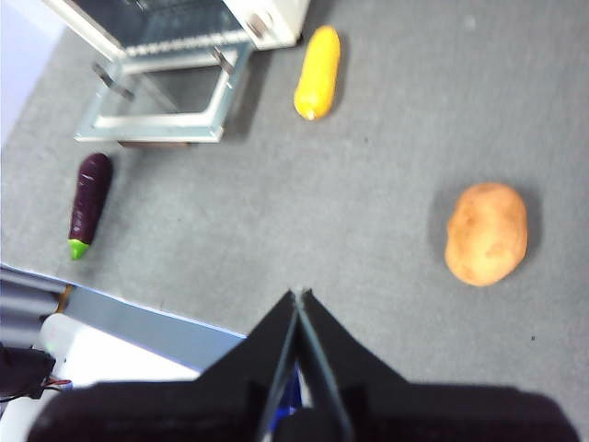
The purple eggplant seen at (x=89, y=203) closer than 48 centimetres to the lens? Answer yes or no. No.
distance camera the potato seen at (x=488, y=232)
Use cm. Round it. Roughly 34 centimetres.
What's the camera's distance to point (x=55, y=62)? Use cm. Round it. Roughly 87 centimetres.
